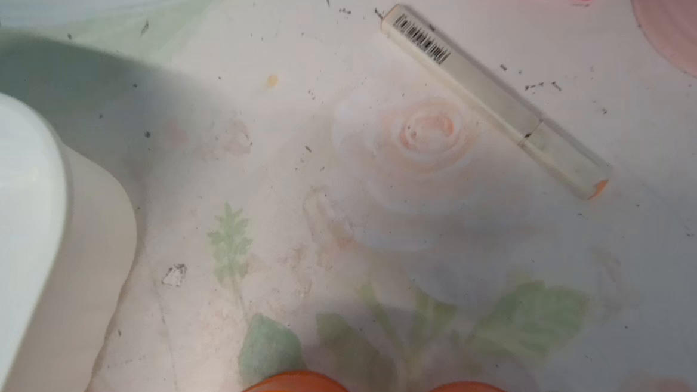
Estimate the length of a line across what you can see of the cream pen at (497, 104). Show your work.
True size ≈ 13.1 cm
Edges: (385, 15), (603, 189)
Apparent size = √((603 − 385)² + (189 − 15)²) = 279 px
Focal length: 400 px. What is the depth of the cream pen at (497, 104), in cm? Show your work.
Depth = focal length × true size / apparent size = 400 × 13.1 / 279 = 18.8 cm
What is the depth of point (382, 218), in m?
0.20
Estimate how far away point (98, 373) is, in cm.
19.4
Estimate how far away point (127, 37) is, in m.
0.24
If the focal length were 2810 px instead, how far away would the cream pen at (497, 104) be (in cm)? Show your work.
Depth = focal length × true size / apparent size = 2810 × 13.1 / 279 = 131.9 cm
